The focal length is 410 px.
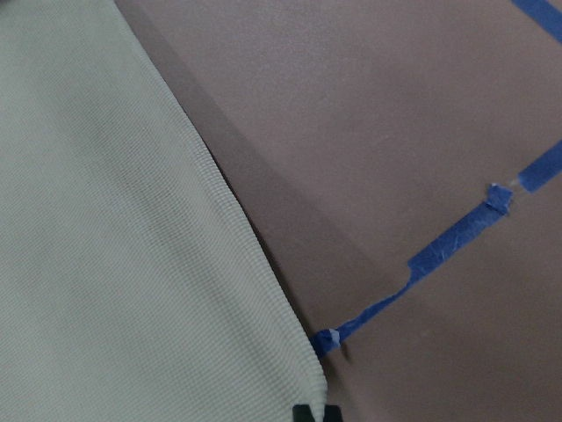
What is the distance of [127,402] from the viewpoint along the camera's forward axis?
0.207 metres

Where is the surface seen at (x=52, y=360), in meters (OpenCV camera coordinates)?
(-0.128, 0.084, 0.225)

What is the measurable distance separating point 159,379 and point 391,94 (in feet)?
0.596

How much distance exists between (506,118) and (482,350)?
10.2 centimetres

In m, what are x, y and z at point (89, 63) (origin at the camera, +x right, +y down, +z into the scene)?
(-0.119, -0.090, 0.251)

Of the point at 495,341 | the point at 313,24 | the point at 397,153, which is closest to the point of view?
the point at 495,341

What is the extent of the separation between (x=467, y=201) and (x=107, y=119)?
202 millimetres

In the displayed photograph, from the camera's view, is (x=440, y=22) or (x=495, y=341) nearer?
(x=495, y=341)

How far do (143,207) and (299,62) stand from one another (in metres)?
0.116

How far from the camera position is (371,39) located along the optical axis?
0.204m

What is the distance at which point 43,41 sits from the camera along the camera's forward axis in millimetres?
263

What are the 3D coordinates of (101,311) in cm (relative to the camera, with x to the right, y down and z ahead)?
(-9.9, 5.6, 22.1)

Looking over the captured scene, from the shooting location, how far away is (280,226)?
205mm

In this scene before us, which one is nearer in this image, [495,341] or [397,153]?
[495,341]

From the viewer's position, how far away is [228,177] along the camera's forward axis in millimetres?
216

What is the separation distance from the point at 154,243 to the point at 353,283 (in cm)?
10.8

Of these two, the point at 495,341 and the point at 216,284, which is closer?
the point at 495,341

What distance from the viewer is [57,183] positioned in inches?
9.60

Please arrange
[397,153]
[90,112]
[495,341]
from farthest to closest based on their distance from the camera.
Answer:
[90,112] > [397,153] > [495,341]

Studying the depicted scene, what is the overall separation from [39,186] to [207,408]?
0.545 ft

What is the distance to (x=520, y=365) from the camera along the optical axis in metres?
0.168

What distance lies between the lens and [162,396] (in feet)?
0.660

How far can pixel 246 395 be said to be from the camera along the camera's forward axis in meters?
0.186
